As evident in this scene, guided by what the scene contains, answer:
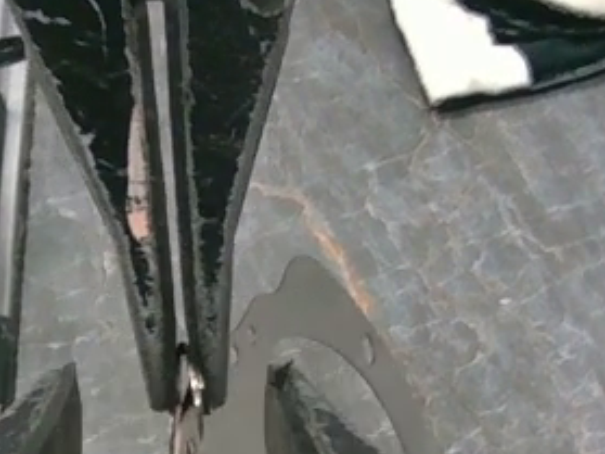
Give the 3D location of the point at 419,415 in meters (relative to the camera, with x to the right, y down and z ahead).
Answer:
(0.050, 0.082, 0.413)

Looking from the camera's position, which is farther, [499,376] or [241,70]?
[499,376]

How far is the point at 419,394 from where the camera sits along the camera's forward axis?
42.0 cm

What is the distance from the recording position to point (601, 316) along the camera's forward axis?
44.6 cm

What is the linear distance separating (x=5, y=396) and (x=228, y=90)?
1.059 feet

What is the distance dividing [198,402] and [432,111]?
1.233 feet

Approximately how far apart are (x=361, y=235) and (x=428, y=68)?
0.11 metres

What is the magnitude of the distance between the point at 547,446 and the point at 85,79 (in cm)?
32.9

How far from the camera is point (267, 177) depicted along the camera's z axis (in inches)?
19.36

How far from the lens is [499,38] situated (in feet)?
1.75

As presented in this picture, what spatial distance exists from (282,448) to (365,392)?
0.30 m

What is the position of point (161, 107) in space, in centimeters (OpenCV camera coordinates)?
(-2.2, -1.8, 14.3)

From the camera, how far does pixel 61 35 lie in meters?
0.12

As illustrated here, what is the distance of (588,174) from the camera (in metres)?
0.49

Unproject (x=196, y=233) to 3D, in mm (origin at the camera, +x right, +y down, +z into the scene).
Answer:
(-17, 1, 144)

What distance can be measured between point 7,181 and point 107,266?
0.250 ft

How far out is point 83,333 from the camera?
17.11 inches

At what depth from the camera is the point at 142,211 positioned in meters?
0.14

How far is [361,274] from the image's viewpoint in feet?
1.50

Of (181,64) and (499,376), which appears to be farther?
(499,376)
